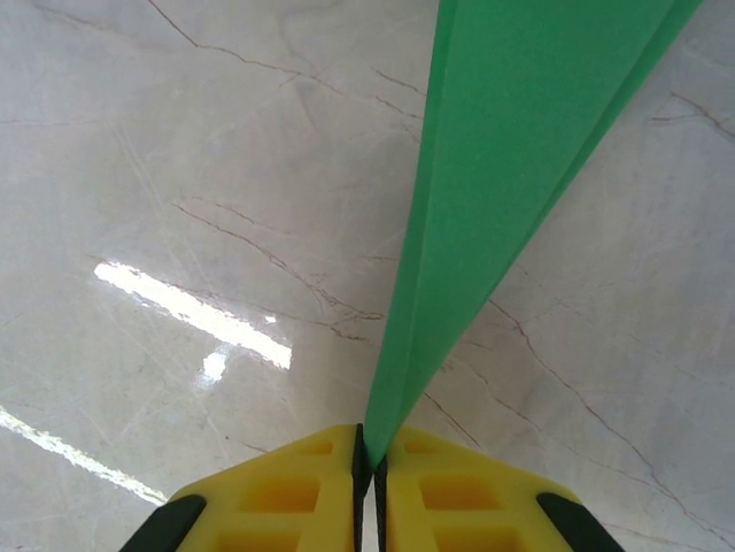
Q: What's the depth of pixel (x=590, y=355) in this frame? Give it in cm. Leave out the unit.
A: 9.2
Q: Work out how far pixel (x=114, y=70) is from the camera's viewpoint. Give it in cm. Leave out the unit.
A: 9.0
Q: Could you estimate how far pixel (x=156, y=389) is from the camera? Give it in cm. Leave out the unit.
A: 10.3
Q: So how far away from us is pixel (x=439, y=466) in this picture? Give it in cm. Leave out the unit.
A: 7.2
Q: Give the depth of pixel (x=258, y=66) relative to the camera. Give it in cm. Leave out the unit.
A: 8.7
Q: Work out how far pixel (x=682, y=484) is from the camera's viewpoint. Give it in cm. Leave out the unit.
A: 9.5
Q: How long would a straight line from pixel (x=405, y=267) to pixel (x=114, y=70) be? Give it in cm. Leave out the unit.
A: 7.1
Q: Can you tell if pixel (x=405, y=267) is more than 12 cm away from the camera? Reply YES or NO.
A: NO
